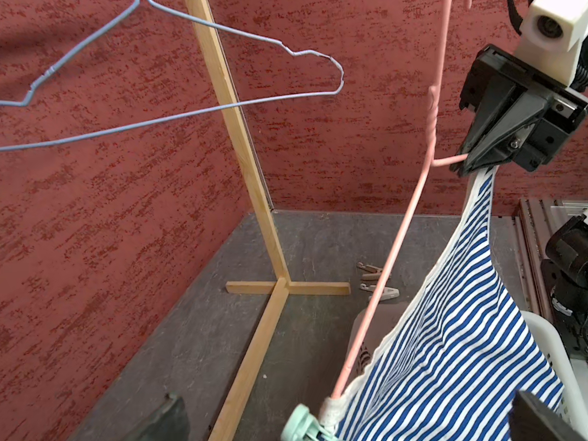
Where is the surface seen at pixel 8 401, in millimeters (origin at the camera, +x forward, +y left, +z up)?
(527, 389, -238)

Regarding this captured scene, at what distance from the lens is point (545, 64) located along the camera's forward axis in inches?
9.03

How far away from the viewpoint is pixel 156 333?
0.708m

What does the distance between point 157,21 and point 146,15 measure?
0.026 m

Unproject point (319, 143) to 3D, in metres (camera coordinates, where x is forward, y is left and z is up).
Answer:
(0.879, -0.075, 0.193)

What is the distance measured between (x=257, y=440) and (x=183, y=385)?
0.577ft

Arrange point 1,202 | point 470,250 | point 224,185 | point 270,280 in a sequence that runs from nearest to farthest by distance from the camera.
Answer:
point 470,250 → point 1,202 → point 270,280 → point 224,185

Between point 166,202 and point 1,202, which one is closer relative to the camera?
point 1,202

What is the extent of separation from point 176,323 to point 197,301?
0.187 ft

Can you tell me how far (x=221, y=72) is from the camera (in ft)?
1.561

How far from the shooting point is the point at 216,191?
34.92 inches

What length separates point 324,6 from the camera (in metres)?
0.692

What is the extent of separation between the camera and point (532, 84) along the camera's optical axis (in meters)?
0.235

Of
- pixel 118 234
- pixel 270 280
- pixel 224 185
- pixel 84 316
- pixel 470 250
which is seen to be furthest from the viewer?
pixel 224 185

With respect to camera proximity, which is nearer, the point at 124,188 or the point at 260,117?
the point at 124,188

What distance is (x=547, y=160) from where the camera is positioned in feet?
0.845

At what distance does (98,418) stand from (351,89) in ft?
2.506

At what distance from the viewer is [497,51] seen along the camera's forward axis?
0.254 metres

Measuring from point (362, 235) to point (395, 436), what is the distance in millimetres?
543

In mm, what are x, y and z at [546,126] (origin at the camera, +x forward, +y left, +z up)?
(244, -214, 75)

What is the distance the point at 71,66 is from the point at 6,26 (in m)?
0.082

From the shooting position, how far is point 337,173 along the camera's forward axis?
2.973ft

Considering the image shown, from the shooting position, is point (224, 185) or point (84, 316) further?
point (224, 185)
